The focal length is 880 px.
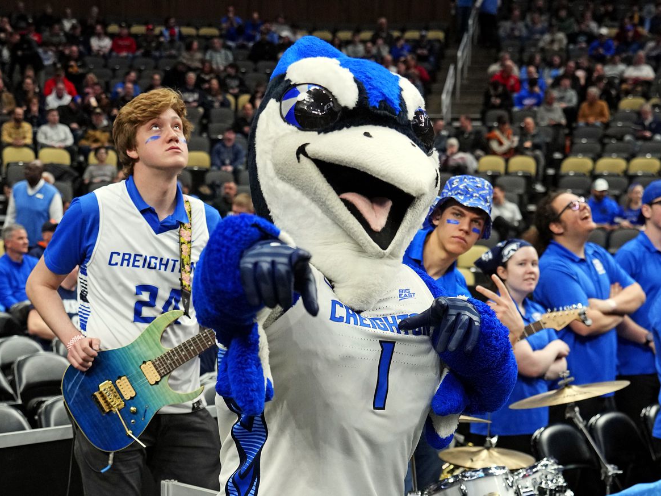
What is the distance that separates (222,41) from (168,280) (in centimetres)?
1531

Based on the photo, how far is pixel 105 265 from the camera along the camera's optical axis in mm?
2733

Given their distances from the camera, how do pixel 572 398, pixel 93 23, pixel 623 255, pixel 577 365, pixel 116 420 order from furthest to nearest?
pixel 93 23 > pixel 623 255 > pixel 577 365 > pixel 572 398 > pixel 116 420

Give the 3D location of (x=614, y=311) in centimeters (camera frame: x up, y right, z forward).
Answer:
(-32, 144, 448)

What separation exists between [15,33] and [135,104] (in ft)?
47.8

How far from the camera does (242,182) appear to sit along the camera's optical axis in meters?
10.9

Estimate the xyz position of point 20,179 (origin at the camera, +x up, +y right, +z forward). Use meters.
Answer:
(0.84, -3.79, 10.73)

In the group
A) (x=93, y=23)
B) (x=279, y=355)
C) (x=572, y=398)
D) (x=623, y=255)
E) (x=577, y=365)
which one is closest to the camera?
(x=279, y=355)

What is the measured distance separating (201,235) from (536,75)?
13458 millimetres

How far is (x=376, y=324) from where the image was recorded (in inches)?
70.0

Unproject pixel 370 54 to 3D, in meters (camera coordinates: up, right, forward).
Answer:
(3.73, 0.77, 16.94)

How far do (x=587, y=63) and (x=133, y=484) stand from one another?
14.6 metres

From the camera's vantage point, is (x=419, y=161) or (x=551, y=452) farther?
(x=551, y=452)

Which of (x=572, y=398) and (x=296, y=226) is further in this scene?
(x=572, y=398)

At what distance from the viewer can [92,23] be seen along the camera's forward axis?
17386 mm

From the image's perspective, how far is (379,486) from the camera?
1.81 metres

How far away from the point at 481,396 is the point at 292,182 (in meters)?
0.62

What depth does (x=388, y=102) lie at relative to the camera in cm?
181

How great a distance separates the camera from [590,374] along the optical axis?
442 cm

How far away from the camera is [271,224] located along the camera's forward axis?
154 centimetres

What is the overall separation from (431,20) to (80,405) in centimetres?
1856

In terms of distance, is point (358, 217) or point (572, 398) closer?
point (358, 217)

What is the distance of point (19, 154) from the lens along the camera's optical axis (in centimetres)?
1152
